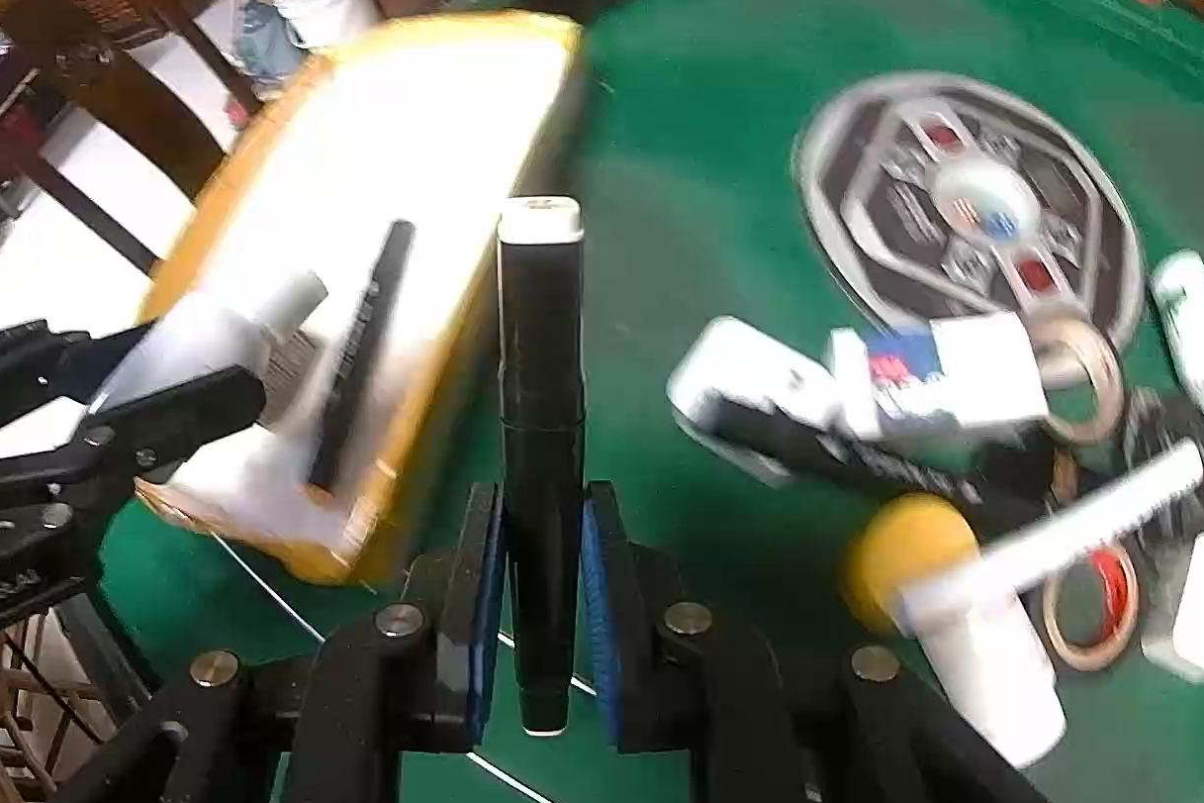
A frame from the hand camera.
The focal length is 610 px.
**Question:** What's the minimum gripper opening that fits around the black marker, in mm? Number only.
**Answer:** 14

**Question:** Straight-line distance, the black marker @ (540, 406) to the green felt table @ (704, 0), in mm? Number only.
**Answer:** 368

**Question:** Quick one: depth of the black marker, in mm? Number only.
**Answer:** 98

